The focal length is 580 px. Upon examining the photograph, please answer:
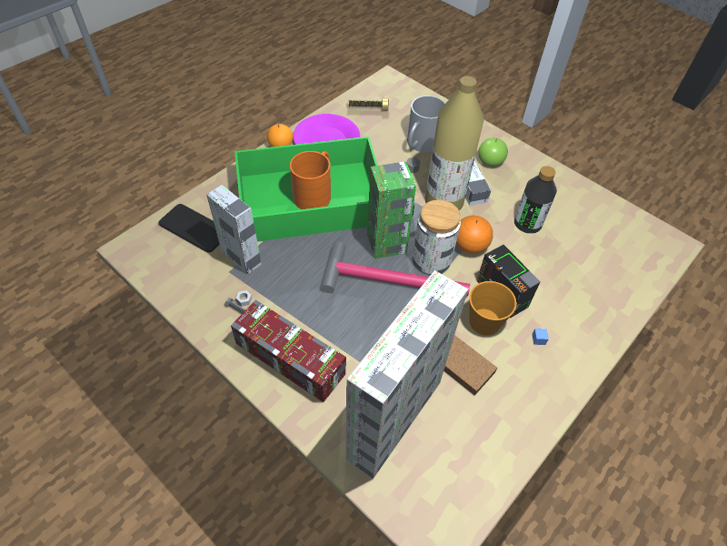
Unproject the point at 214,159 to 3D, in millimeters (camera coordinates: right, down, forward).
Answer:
(-619, -468, 2418)

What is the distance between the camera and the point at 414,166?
1343 mm

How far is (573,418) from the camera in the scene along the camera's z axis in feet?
3.323

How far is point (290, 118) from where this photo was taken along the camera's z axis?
2.585m

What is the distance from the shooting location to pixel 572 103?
2.706 metres

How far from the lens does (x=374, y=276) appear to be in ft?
3.791

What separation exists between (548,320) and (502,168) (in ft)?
1.375

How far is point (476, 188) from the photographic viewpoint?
4.203ft

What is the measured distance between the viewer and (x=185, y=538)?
1.559 m

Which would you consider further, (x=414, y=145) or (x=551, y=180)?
(x=414, y=145)

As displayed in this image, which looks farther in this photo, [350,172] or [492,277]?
[350,172]

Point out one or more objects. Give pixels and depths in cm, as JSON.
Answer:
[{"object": "box", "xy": [509, 276], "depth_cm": 108.0}, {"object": "jar", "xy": [436, 236], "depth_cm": 108.6}, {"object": "mug", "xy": [423, 125], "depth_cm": 133.9}]

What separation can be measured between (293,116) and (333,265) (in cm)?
160.4

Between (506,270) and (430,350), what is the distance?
1.174 feet

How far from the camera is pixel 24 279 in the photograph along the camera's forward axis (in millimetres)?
2037

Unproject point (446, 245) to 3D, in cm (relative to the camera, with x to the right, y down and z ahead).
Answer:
(15.8, -5.3, 110.9)

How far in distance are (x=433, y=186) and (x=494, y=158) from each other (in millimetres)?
197

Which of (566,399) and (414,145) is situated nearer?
(566,399)
